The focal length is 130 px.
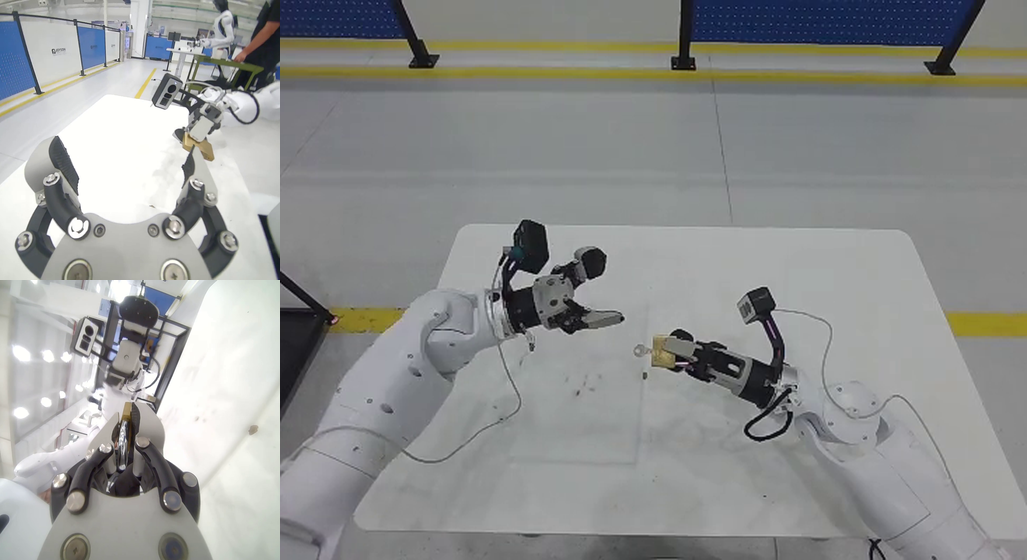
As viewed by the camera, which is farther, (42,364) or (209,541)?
(42,364)

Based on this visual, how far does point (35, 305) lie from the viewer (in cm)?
246.5

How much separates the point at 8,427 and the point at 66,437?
280.6 centimetres

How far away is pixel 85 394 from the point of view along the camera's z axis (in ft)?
19.27

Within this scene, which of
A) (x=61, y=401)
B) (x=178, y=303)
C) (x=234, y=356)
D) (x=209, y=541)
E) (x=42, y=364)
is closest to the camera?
(x=209, y=541)

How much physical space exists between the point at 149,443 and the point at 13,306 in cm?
403.6

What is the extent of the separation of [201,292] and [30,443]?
219.51 inches

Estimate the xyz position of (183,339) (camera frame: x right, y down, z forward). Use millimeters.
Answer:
(406, -773, 1218)

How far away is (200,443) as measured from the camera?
0.27 m

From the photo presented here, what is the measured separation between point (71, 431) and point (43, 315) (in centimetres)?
424.6

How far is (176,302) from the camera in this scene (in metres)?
3.02

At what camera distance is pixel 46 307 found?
8.308 ft

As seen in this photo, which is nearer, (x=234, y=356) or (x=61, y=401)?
(x=234, y=356)

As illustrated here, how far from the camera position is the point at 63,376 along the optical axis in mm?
4470

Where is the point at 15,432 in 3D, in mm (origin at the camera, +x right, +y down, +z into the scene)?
(-3482, 353, 3092)

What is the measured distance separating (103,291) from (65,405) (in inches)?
168.70

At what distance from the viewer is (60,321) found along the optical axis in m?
3.34

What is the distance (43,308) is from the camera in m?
2.58

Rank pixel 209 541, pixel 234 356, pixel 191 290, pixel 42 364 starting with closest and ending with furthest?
1. pixel 209 541
2. pixel 234 356
3. pixel 191 290
4. pixel 42 364

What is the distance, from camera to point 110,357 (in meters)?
0.28

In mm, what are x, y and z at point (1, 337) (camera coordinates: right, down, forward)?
(-2874, -1725, 2081)

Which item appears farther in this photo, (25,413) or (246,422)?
(25,413)

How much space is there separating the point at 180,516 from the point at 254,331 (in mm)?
305
